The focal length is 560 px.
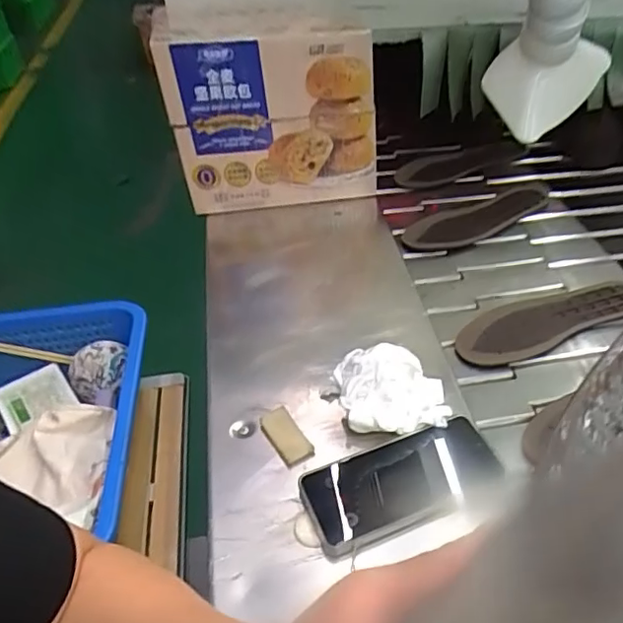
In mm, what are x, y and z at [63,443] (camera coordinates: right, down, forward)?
(-271, 150, 654)

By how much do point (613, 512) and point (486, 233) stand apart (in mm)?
729

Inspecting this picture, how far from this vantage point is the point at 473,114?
1038 millimetres

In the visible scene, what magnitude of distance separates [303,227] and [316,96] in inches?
6.98

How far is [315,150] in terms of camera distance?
81.1 centimetres

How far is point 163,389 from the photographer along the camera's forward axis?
823mm

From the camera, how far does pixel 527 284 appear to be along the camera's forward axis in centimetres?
75.6

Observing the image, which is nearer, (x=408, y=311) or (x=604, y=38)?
(x=408, y=311)

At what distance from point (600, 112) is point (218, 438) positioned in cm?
93.1

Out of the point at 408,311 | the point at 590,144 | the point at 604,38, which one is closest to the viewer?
the point at 408,311

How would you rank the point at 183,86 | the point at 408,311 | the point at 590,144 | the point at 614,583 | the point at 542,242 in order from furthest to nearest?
the point at 590,144 → the point at 542,242 → the point at 183,86 → the point at 408,311 → the point at 614,583

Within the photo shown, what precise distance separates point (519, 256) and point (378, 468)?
1.541 ft

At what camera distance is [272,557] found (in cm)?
42.8

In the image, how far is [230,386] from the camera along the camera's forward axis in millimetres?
582

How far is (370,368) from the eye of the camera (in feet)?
1.730

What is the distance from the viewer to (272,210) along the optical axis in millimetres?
863

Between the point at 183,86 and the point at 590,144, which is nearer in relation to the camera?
the point at 183,86

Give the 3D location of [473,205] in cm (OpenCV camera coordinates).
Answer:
(26.7, -17.0, 92.7)

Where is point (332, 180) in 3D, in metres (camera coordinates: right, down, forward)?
(0.034, -0.182, 0.848)

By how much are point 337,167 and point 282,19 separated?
18.7 cm

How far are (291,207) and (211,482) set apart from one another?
0.483 metres

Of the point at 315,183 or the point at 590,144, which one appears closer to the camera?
the point at 315,183

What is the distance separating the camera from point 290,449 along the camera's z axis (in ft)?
1.653
